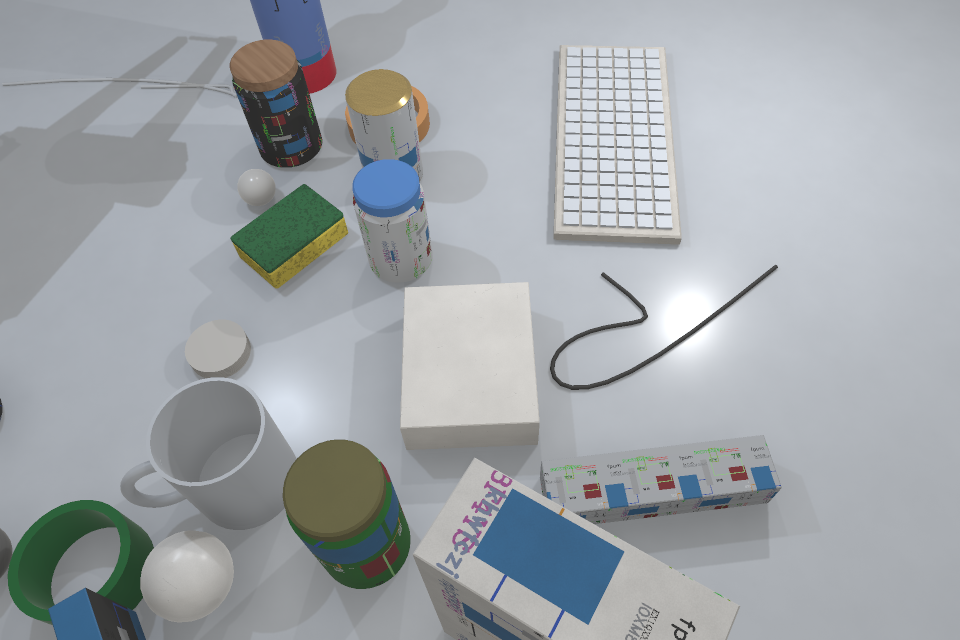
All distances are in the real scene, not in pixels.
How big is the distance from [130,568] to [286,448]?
144 mm

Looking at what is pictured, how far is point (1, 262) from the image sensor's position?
30.89 inches

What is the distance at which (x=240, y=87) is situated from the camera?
758 millimetres

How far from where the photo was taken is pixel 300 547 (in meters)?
0.61

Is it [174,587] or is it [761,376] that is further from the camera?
[761,376]

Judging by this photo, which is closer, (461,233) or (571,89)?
(461,233)

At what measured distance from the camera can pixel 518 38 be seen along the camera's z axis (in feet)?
3.13

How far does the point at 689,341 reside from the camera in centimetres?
70.4

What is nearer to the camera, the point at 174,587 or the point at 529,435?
the point at 174,587

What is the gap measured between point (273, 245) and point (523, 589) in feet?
1.58

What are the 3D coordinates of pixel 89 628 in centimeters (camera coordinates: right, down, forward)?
(-26.5, 20.9, 50.2)

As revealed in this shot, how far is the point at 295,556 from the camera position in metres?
0.61

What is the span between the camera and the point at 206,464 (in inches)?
25.57

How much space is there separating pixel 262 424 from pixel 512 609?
0.27m

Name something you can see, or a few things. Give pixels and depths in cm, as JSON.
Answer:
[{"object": "box", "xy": [663, 480], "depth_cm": 59.2}]

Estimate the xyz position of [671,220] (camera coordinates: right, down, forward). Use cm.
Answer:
(19.7, -10.2, 76.2)

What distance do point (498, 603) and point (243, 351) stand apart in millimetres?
417

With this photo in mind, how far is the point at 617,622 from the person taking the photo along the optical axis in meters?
0.36
